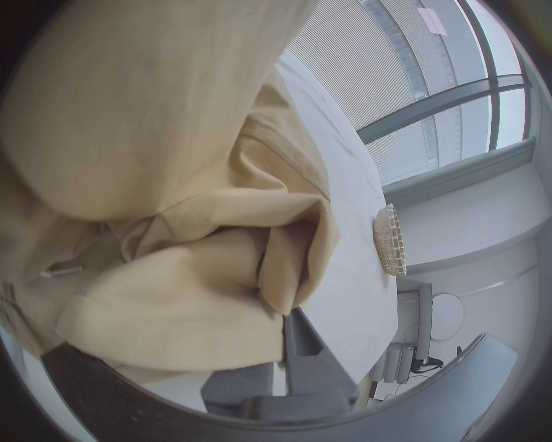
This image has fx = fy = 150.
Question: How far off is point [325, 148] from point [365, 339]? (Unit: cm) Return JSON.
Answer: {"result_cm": 46.9}

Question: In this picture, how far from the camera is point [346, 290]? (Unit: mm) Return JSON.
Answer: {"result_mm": 238}

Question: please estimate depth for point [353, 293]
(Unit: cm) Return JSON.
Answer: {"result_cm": 25.5}

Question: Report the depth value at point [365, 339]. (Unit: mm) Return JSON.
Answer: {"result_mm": 262}

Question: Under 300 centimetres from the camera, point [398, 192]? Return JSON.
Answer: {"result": true}

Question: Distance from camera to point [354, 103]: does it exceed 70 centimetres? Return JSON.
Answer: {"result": true}

